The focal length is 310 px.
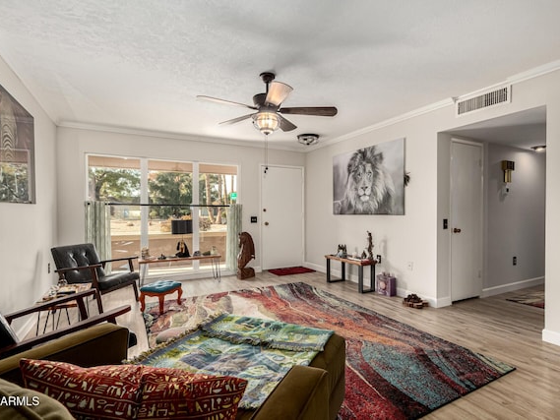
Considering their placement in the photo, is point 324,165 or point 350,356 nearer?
point 350,356

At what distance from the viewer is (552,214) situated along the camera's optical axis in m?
2.78

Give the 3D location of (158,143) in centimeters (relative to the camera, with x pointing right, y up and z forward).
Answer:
(-210, 116, 538)

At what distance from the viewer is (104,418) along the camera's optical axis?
76cm

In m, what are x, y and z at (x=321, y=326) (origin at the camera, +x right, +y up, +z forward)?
(0.44, -1.22, 3.25)

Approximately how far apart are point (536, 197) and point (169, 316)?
5.82 m

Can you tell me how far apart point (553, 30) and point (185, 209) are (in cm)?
514

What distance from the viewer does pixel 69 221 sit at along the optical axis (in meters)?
4.73

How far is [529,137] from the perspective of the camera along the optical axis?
4068 millimetres

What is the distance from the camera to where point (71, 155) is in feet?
15.6

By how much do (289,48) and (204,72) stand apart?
3.03ft

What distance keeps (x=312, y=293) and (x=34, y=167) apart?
3726 mm

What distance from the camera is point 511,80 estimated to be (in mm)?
3052

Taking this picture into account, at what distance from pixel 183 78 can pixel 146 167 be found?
262cm

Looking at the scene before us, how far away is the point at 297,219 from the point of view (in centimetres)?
658

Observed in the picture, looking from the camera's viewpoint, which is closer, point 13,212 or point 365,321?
point 13,212

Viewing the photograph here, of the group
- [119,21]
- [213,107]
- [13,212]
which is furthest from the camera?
[213,107]

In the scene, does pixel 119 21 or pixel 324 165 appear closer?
pixel 119 21

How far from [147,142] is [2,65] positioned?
8.72 ft

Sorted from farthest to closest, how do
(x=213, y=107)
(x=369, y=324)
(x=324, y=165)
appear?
(x=324, y=165) → (x=213, y=107) → (x=369, y=324)

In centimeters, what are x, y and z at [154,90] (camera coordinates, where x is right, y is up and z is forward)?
(-140, 133, 346)

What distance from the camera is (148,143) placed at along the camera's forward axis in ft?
17.4

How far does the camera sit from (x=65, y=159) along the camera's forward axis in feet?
15.4
